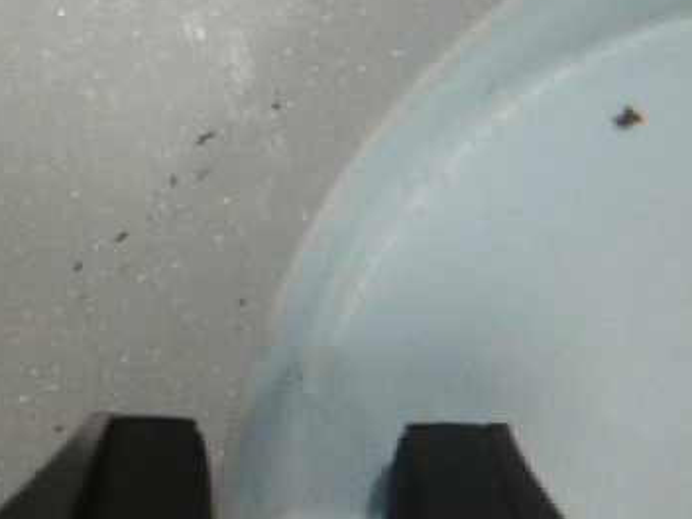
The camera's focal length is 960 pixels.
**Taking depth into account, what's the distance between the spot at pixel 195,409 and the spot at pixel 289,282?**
Roughly 2.1 centimetres.

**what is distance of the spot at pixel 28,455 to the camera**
Maybe 12.5 centimetres.

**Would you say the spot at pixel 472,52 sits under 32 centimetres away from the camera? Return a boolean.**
true

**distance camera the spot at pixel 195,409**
12.7 centimetres.

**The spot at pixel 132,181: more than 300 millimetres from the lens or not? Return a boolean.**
false

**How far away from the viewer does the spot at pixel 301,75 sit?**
It's roughly 13.4 centimetres from the lens.

